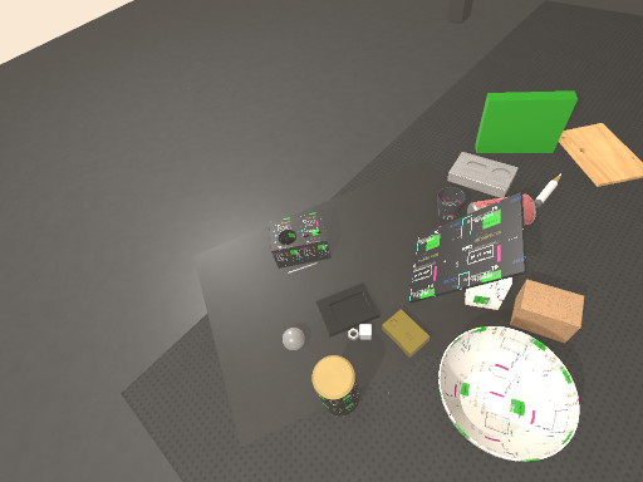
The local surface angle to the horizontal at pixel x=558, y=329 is 90 degrees.
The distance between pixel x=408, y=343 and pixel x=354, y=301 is 13.7cm.
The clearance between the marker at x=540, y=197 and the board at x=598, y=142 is 5.8cm.
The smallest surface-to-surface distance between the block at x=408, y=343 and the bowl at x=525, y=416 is 6.2cm.
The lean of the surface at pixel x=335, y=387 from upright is 89 degrees.
